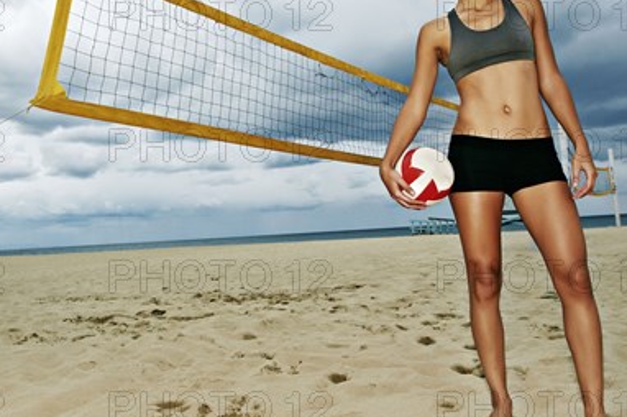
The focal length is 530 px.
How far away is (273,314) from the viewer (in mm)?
4958

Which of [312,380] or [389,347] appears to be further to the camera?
[389,347]

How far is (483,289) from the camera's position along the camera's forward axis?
2.33m

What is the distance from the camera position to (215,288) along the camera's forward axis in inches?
274

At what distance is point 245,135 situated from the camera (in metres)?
3.39

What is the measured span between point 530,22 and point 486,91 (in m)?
0.42

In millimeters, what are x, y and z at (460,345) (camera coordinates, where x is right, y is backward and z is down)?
(997, -3763, 937)

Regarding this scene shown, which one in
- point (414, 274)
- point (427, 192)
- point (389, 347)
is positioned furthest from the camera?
point (414, 274)

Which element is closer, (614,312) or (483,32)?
(483,32)

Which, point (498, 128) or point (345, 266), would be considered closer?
point (498, 128)

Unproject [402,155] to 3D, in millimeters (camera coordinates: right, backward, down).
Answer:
(389, -2363, -237)

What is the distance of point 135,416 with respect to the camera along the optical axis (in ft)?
8.38

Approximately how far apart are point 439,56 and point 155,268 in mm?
9274

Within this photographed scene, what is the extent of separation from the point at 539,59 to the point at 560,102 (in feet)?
0.71

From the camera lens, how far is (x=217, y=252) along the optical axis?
57.1 ft

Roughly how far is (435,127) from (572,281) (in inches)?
166

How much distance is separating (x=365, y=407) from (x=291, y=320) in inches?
81.4

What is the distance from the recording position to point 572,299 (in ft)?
7.32

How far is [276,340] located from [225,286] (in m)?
3.26

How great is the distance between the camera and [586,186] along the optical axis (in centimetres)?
239

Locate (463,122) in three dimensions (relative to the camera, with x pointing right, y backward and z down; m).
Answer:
(0.65, -2.37, -0.38)

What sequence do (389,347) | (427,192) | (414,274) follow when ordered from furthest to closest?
(414,274)
(389,347)
(427,192)

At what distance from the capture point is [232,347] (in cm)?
380
